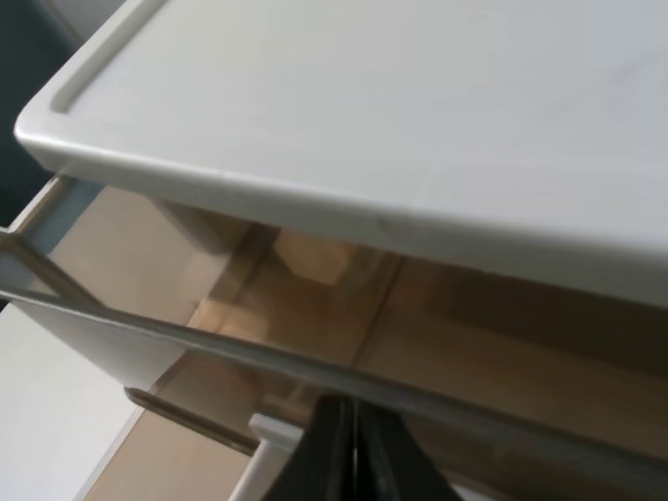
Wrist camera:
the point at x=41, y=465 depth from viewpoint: 21.2 in
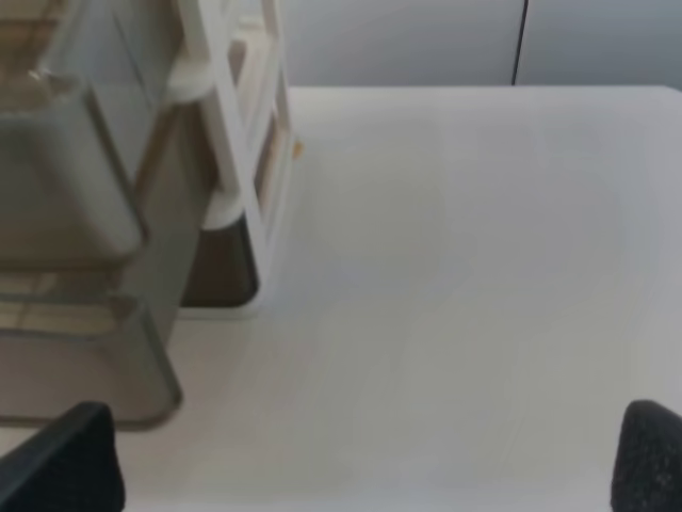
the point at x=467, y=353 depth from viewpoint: 17.6 in
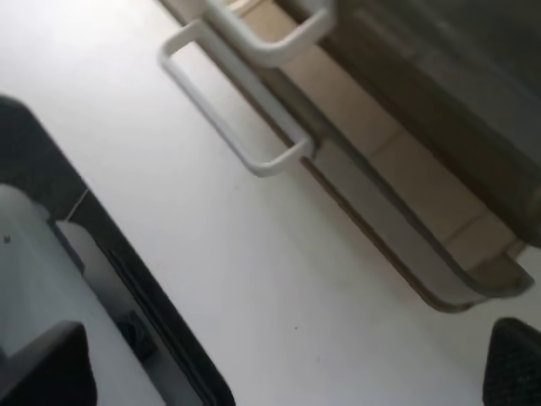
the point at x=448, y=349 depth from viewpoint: 14.3 in
